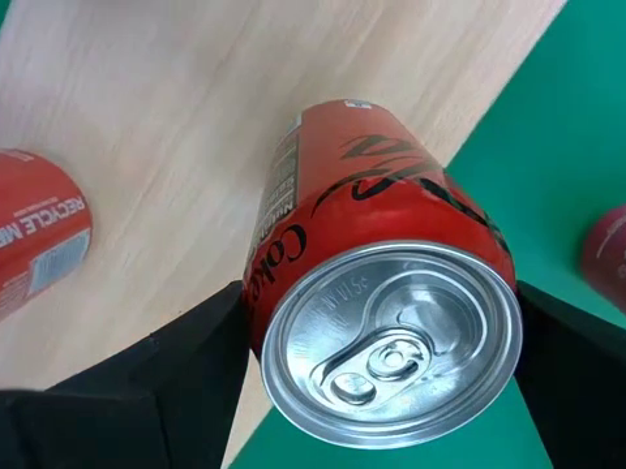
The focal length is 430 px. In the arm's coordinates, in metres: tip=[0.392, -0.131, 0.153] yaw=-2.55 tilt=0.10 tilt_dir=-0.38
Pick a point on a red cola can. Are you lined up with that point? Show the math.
Red cola can: at (386, 325)
Going straight down, the gripper lands at: (386, 305)
Offset right in the image ≈ -0.001 m
Offset up in the image ≈ 0.004 m
Image right, in the arm's axes = (cos(yaw), sin(yaw)) = (cos(-2.55), sin(-2.55)) = (-0.830, -0.558)
Image up, in the arm's axes = (-sin(yaw), cos(yaw)) = (0.558, -0.830)
Move = offset right * image right + offset up * image up = -0.001 * (-0.830, -0.558) + 0.004 * (0.558, -0.830) = (0.003, -0.003) m
Target = tip + move = (0.392, -0.131) + (0.003, -0.003) = (0.395, -0.134) m
Length of the move = sqrt(0.003^2 + (-0.003)^2) = 0.004 m
Lined up (within 0.02 m)? 0.004 < 0.02, so yes
